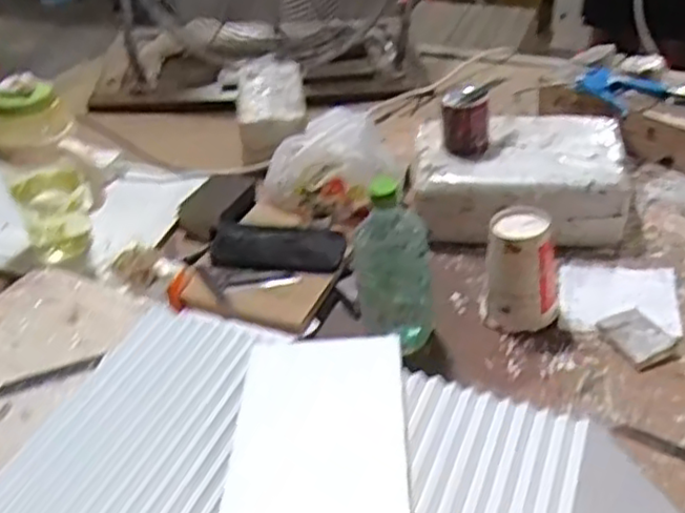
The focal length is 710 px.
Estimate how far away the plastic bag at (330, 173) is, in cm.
101.3
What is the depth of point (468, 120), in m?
0.93
